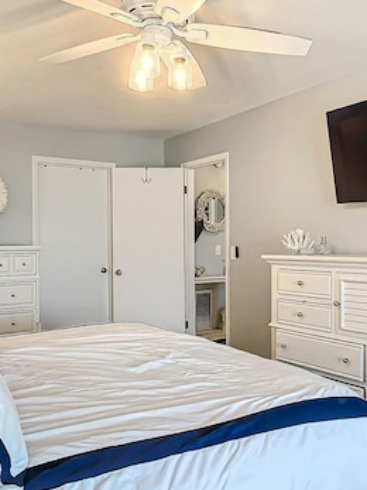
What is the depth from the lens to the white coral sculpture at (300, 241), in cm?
351.4
